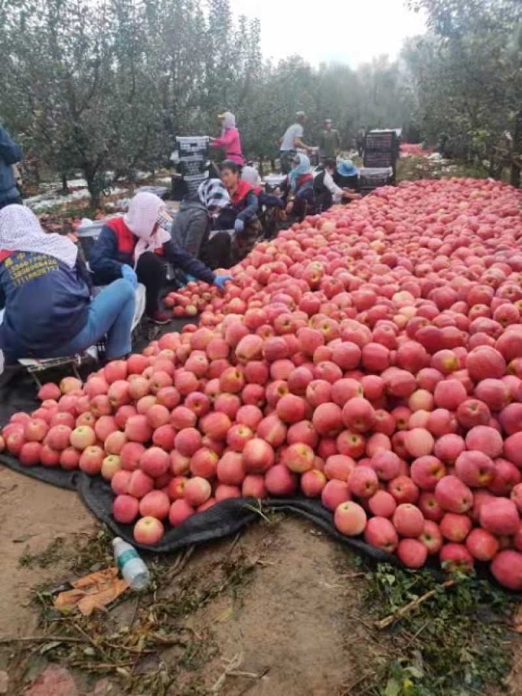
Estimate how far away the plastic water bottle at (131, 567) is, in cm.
239.5
